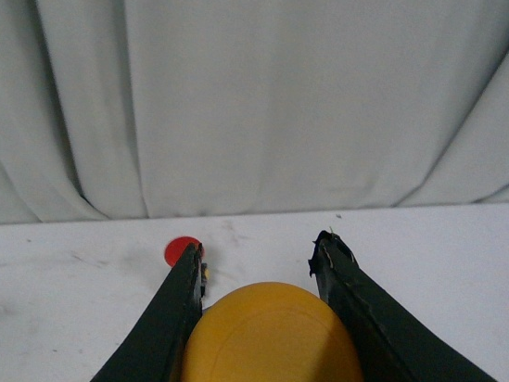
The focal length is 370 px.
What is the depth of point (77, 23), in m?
0.29
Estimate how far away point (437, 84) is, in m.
0.35
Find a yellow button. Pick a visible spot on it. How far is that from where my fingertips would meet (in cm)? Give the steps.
Where the fingertips would meet: at (241, 248), depth ≈ 10.0 cm
Yellow button: at (269, 332), depth ≈ 7.0 cm
Forward = object depth - fingertip depth = 7.0 - 10.0 = -3.0 cm
Right of the fingertips ≈ 0.3 cm
Down from the fingertips ≈ 0.9 cm
Distance = √(forward² + right² + down²) = √((-3.0)² + 0.3² + 0.9²) = 3.1 cm
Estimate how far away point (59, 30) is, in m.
0.29
